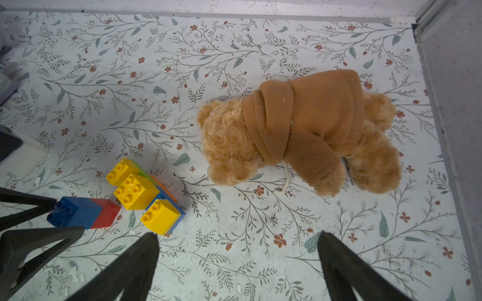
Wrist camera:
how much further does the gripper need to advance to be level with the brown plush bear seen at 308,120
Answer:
Still 134 millimetres.
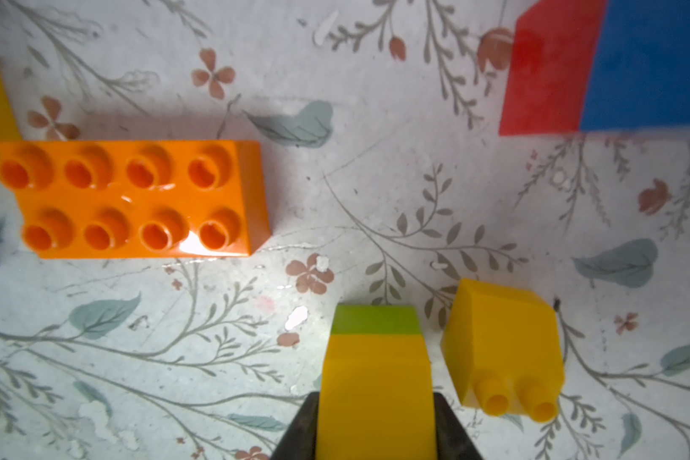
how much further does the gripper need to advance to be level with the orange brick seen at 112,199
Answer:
Still 14 millimetres.
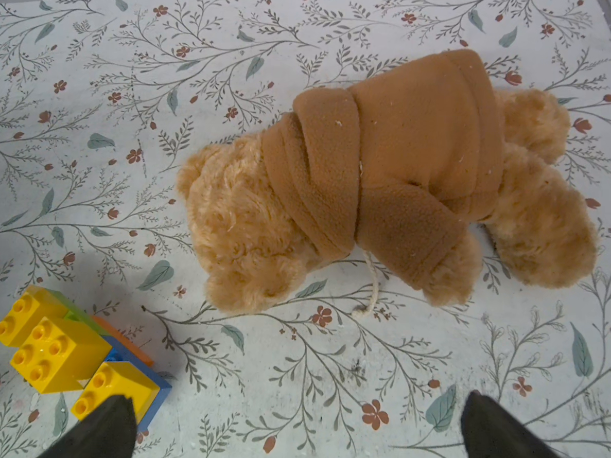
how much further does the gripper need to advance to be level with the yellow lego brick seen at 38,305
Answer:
Still 126 millimetres.
